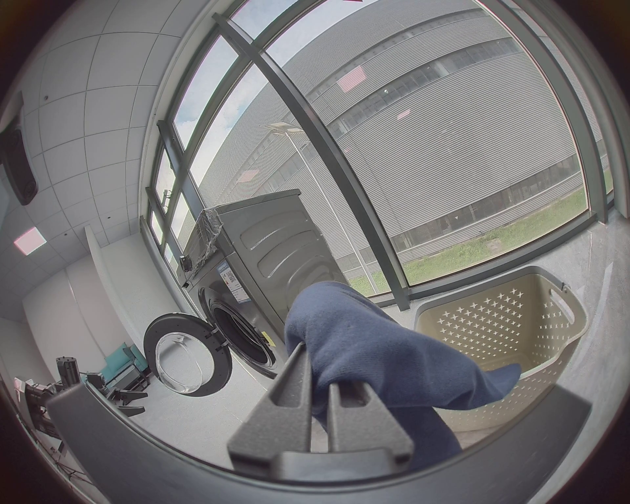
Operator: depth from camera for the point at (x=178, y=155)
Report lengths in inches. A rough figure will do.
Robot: 59 in.
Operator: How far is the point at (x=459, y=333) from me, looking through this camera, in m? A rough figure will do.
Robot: 0.38 m.
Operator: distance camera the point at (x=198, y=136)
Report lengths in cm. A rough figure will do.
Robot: 128 cm.
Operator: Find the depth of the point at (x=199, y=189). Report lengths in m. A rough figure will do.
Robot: 1.60 m.
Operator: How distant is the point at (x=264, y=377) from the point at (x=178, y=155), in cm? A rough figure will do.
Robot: 238 cm.
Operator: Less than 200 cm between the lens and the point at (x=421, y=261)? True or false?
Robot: True.
